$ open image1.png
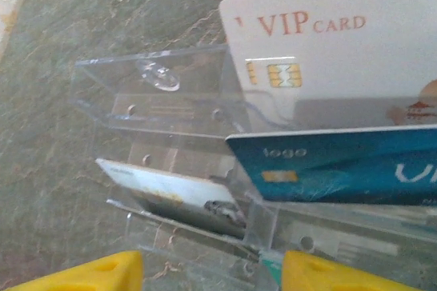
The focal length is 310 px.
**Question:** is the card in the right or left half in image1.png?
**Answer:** Right.

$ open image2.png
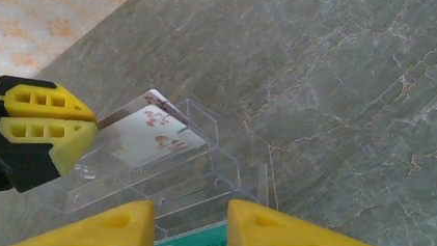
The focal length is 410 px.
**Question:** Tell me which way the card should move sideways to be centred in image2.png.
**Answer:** Right.

